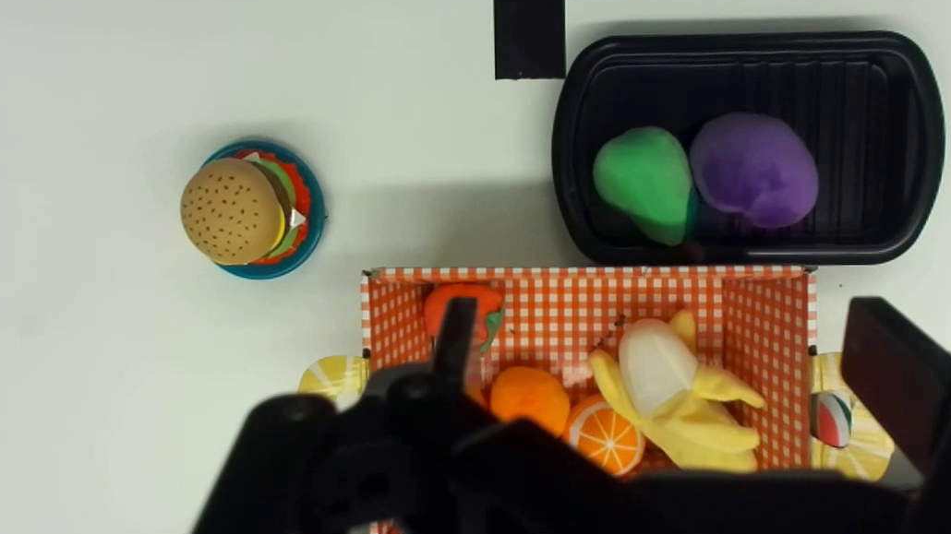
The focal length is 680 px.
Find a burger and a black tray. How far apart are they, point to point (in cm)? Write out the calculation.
Burger: pixel (247, 195), depth: about 43.1 cm
Black tray: pixel (838, 81), depth: about 46.6 cm
Difference in the image plane: about 40.0 cm
Depth difference = 46.6 - 43.1 = 3.5 cm
Distance = sqrt(difference in the image plane^2 + depth difference^2) = sqrt(40.0^2 + 3.5^2) = 40.2 cm
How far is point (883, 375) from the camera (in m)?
0.142
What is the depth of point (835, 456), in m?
0.394
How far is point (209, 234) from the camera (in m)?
0.433
